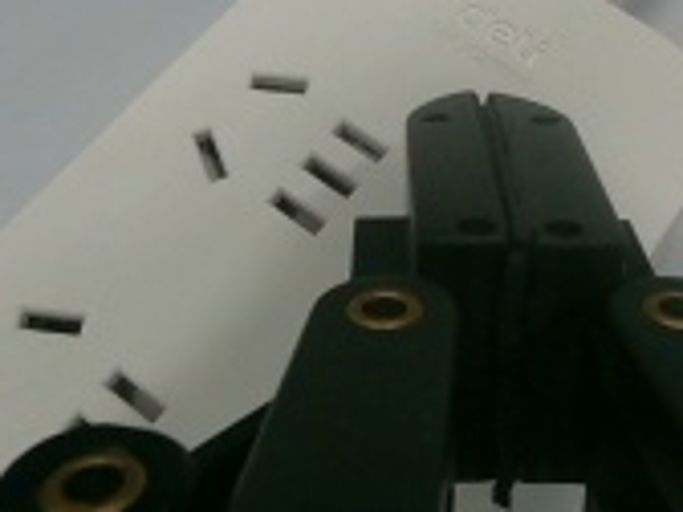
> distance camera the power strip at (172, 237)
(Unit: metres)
roughly 0.111 metres
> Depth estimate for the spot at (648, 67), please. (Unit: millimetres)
roughly 119 millimetres
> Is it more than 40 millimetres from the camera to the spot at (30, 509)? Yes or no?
yes
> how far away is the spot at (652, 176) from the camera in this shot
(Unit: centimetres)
roughly 11.3 centimetres
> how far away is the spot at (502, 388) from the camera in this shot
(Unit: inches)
roughly 3.4 inches
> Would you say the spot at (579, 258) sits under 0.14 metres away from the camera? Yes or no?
yes
